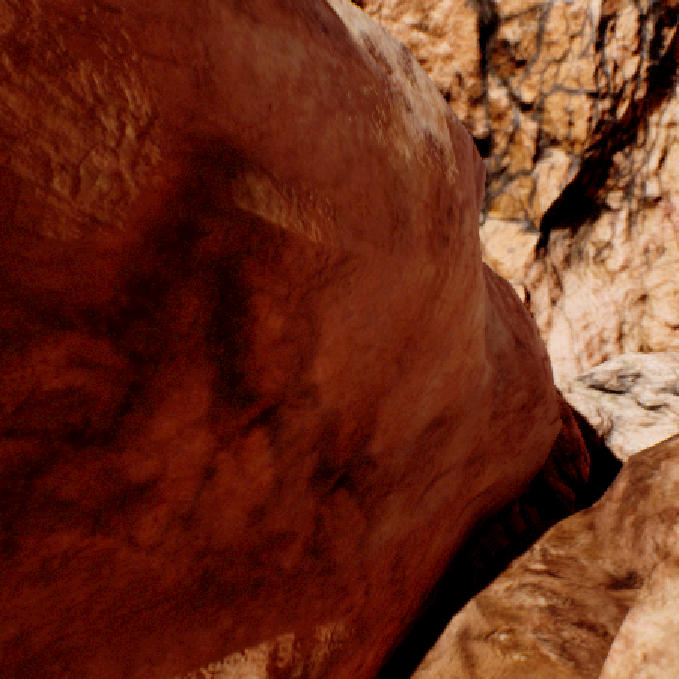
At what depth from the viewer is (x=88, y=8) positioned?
1.98 m

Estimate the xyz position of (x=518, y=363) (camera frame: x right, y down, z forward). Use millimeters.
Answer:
(2767, 390, 7131)

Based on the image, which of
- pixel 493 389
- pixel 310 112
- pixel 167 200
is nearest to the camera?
pixel 167 200

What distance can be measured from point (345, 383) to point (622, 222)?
910 inches

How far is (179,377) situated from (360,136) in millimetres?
1858

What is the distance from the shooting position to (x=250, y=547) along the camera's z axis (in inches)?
148

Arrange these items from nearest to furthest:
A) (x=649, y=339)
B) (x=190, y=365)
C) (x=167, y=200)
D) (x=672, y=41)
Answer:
(x=167, y=200) → (x=190, y=365) → (x=672, y=41) → (x=649, y=339)

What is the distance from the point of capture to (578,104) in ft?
63.7

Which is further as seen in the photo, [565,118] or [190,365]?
[565,118]

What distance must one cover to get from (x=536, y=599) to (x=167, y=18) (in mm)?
6874

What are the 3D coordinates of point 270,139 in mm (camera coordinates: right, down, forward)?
(-331, -993, 2608)

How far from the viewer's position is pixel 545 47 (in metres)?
19.1

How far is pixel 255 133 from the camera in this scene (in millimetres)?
2538

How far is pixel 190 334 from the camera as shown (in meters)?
2.57

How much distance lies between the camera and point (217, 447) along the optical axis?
306 centimetres

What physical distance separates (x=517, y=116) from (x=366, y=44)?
1950 centimetres

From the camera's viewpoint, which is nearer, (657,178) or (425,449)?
(425,449)

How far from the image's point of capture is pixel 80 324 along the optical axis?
2199mm

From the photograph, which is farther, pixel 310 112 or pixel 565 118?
pixel 565 118

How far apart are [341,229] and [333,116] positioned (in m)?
0.64

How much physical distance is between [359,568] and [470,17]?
72.0ft

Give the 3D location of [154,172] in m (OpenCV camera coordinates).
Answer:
(-0.74, -0.67, 2.15)

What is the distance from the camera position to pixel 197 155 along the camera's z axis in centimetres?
229
